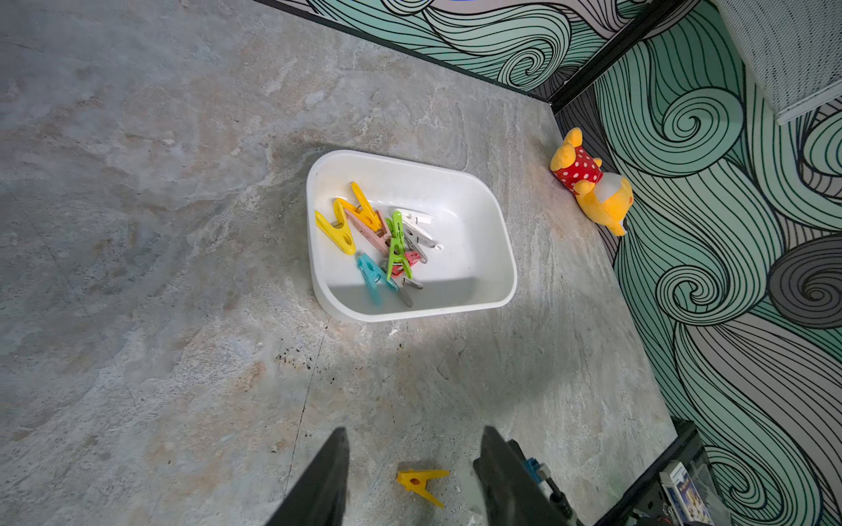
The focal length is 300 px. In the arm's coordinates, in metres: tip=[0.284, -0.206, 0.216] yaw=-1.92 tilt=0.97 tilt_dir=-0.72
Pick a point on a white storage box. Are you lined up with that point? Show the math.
White storage box: at (469, 275)
Spot straight below the gripper: (304, 416)
Offset right in the picture ≈ 0.198 m
Offset up in the picture ≈ 0.166 m
Picture right, in the arm's axes = (cos(yaw), sin(yaw)) = (cos(-1.92), sin(-1.92)) = (-0.342, -0.940)
Picture up, in the arm's axes = (-sin(yaw), cos(yaw)) = (0.940, -0.342)
Move = offset right × picture right + offset up × picture up = 0.198 × (-0.342, -0.940) + 0.166 × (0.940, -0.342) = (0.088, -0.243) m
New position = tip + move = (0.284, -0.206) + (0.088, -0.243) = (0.372, -0.449) m
Distance to move = √(0.088² + (-0.243)²) = 0.258 m
Lined up (within 0.02 m)? 0.258 ≥ 0.02, so no
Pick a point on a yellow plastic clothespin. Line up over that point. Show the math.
Yellow plastic clothespin: at (413, 479)
Spot straight below the gripper: (304, 416)
Offset right in the picture ≈ 0.112 m
Offset up in the picture ≈ -0.055 m
Picture right, in the arm's axes = (cos(yaw), sin(yaw)) = (cos(-1.92), sin(-1.92)) = (-0.342, -0.940)
Picture up, in the arm's axes = (-sin(yaw), cos(yaw)) = (0.940, -0.342)
Move = offset right × picture right + offset up × picture up = 0.112 × (-0.342, -0.940) + (-0.055) × (0.940, -0.342) = (-0.090, -0.086) m
New position = tip + move = (0.284, -0.206) + (-0.090, -0.086) = (0.194, -0.292) m
Distance to move = √((-0.090)² + (-0.086)²) = 0.124 m
Lined up already (within 0.02 m)? 0.124 ≥ 0.02, so no
